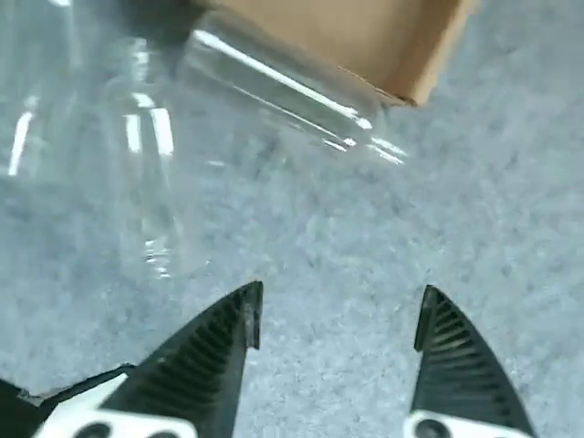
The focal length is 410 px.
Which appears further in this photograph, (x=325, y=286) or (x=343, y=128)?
(x=325, y=286)

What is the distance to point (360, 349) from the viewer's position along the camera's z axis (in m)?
0.260

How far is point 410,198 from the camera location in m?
0.237

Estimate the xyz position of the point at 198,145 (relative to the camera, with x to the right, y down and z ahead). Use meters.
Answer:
(-0.056, -0.040, 0.221)

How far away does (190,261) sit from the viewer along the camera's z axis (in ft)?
0.774

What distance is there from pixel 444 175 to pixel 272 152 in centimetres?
9.9

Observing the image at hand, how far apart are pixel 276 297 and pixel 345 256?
4.8cm

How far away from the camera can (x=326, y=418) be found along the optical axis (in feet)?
0.888

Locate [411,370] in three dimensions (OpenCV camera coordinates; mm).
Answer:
(71, 97, 267)

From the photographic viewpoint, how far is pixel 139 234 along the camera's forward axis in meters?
0.230

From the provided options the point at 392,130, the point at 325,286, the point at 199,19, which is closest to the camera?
the point at 199,19

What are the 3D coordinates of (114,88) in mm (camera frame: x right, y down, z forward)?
(-96, -67, 210)

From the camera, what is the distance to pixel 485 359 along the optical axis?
9.3 cm

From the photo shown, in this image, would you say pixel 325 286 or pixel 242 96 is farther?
pixel 325 286

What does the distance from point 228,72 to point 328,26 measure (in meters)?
0.056

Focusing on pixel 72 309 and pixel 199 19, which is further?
pixel 72 309

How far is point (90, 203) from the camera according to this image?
0.223m

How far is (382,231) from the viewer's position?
241mm

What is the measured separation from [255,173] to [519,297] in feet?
0.593

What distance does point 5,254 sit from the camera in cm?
22.6

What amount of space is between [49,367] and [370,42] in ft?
0.853

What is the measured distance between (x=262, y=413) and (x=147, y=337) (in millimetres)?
88

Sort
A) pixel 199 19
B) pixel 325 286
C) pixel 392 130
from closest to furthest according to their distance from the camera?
pixel 199 19 → pixel 392 130 → pixel 325 286
